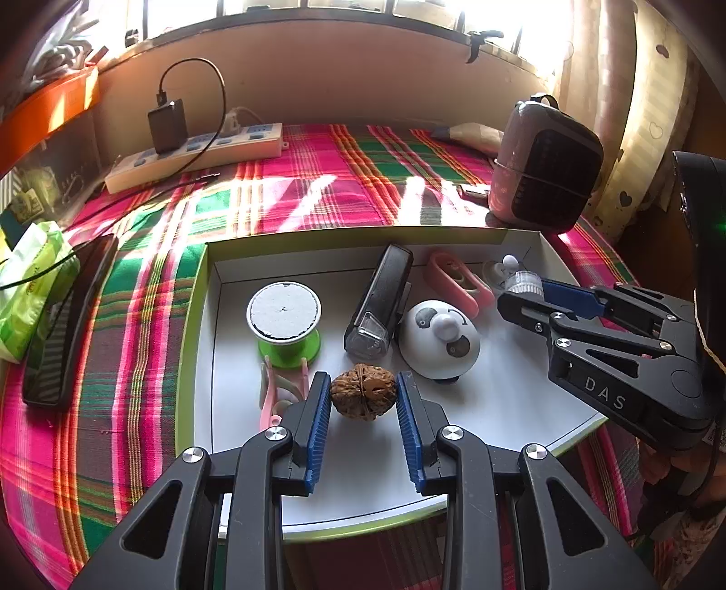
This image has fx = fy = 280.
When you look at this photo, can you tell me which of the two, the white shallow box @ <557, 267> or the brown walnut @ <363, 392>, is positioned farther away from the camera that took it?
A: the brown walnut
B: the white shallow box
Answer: B: the white shallow box
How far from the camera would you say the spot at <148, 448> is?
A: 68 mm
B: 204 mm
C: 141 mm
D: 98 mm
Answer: D: 98 mm
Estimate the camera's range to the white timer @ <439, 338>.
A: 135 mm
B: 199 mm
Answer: A: 135 mm
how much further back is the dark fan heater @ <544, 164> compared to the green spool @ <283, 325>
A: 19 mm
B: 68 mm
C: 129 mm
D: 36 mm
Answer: B: 68 mm
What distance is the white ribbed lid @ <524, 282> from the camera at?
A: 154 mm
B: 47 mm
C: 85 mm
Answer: A: 154 mm
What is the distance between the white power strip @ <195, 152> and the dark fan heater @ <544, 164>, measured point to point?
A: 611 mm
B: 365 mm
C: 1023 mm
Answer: B: 365 mm
